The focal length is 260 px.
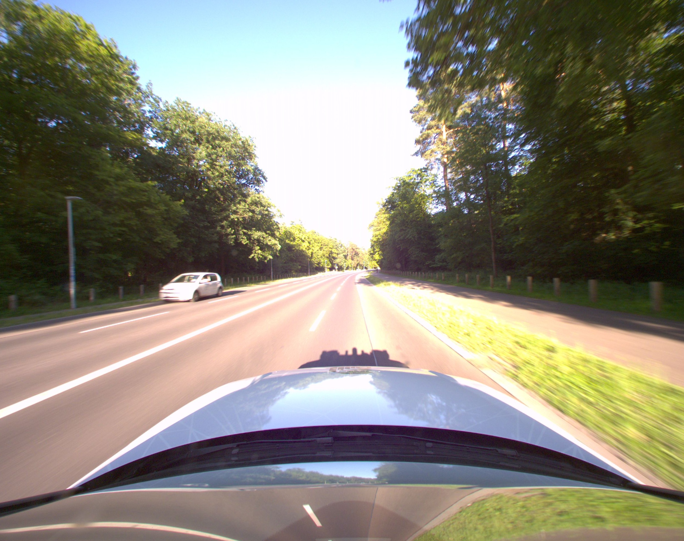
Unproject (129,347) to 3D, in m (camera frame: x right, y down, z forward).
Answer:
(-4.46, 1.59, 5.26)

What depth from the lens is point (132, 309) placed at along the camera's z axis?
10214mm

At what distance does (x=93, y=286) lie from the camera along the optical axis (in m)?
15.2

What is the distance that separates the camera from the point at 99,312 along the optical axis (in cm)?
986

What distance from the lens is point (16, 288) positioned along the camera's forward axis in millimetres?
11955

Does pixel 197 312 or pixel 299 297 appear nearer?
pixel 197 312

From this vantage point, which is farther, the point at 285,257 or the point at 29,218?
the point at 285,257

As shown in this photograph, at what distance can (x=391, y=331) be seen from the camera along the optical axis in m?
6.15

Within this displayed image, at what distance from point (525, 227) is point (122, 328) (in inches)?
729

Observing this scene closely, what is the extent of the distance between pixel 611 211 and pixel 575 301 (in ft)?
23.0

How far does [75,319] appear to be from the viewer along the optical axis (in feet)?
27.9

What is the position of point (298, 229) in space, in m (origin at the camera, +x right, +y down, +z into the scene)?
(-14.75, -11.80, 77.37)

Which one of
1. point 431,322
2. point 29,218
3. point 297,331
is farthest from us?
point 29,218

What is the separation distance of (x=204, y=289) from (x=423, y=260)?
26.6 metres

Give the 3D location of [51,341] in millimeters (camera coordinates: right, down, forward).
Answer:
(-6659, 1601, 5763)

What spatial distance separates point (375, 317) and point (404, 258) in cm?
3917

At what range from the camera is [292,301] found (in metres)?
12.3

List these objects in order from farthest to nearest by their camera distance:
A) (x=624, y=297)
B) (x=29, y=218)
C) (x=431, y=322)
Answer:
1. (x=29, y=218)
2. (x=624, y=297)
3. (x=431, y=322)

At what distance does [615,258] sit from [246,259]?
3837cm

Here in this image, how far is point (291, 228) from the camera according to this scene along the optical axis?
3032 inches

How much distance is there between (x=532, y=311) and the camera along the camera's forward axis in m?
7.88

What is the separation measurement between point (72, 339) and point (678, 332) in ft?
42.4

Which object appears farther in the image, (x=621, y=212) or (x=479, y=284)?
(x=479, y=284)
